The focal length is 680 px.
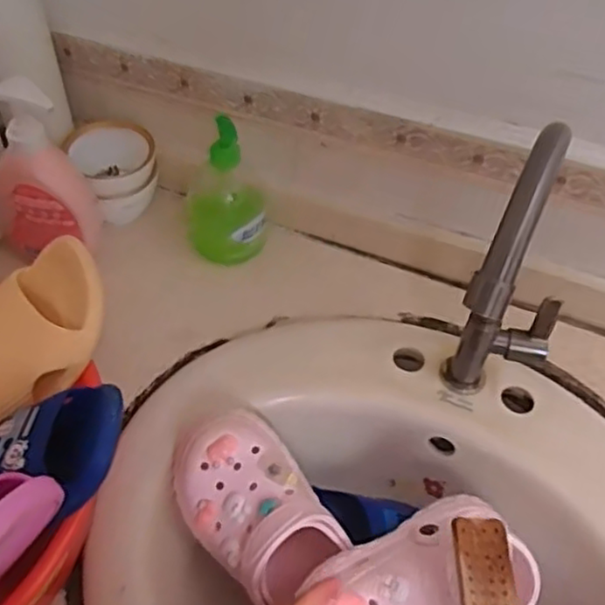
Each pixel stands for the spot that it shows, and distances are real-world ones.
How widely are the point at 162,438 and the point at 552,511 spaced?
0.336 metres

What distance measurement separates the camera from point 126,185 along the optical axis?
28.38 inches

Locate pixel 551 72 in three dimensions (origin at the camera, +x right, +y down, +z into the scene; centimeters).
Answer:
(23.9, -22.2, 66.4)

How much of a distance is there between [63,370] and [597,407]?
0.479 meters

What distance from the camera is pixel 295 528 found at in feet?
1.694

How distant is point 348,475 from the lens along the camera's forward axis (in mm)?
679

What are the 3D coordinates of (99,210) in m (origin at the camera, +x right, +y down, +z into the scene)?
(-0.214, -0.097, 0.706)

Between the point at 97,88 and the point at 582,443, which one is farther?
the point at 97,88

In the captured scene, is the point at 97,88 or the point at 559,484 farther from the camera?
the point at 97,88

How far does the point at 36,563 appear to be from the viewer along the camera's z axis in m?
0.431

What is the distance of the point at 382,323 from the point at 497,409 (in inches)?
5.55

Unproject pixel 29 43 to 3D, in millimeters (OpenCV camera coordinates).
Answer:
(-284, -269, 692)

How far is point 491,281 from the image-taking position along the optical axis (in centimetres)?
35.5

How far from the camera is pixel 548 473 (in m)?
0.590

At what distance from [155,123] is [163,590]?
1.613 feet

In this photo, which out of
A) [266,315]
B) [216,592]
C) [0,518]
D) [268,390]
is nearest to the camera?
[0,518]

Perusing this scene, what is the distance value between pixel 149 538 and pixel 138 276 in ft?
0.969

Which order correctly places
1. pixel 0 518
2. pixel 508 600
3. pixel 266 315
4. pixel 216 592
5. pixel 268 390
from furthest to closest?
pixel 266 315 > pixel 268 390 > pixel 216 592 > pixel 508 600 > pixel 0 518

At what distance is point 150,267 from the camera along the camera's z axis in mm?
750

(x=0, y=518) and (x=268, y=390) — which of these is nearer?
(x=0, y=518)

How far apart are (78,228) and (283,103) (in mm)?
244

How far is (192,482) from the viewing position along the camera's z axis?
553 mm

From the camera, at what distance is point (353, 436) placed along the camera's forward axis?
0.648m
